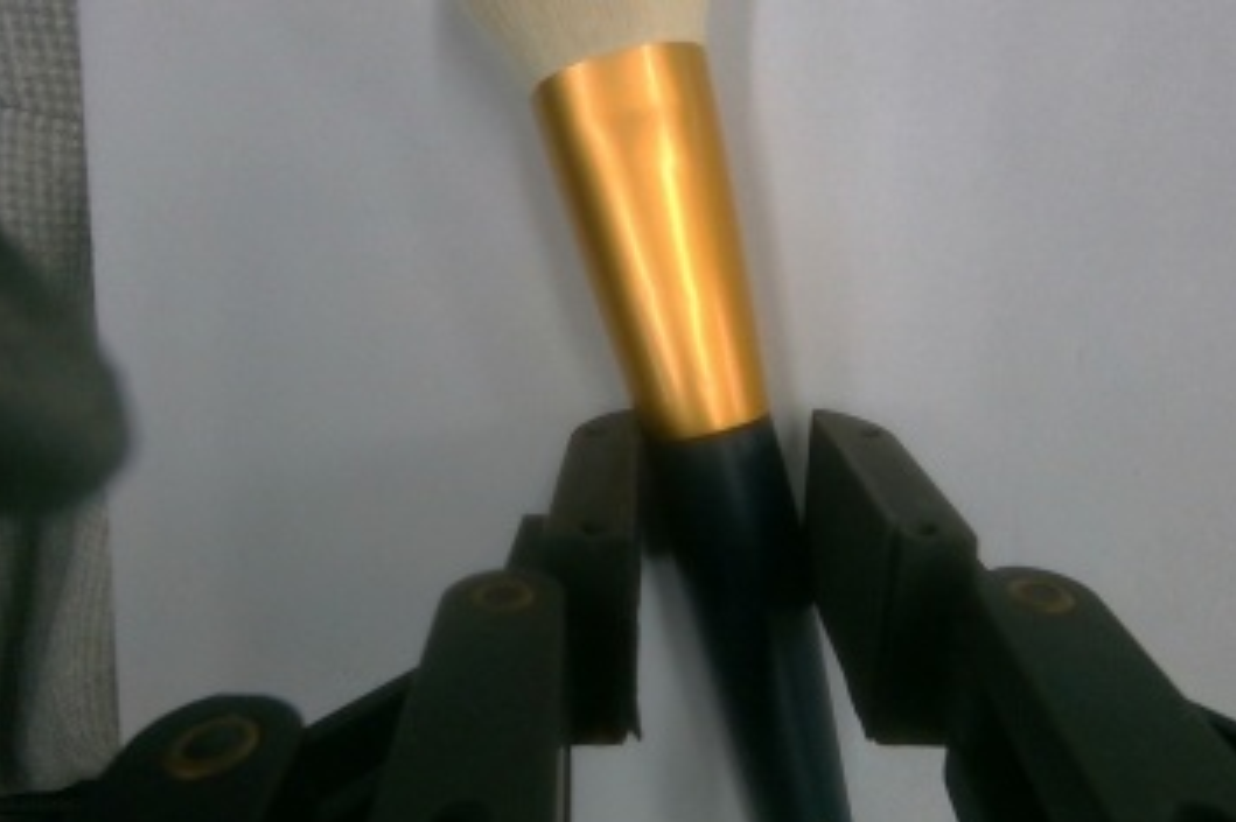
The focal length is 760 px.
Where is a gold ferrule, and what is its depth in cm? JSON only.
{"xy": [625, 106], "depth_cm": 8.5}
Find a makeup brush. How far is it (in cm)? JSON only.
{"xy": [607, 57], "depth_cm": 8.5}
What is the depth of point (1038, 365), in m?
0.112
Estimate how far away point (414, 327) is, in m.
0.116
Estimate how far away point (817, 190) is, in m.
0.113
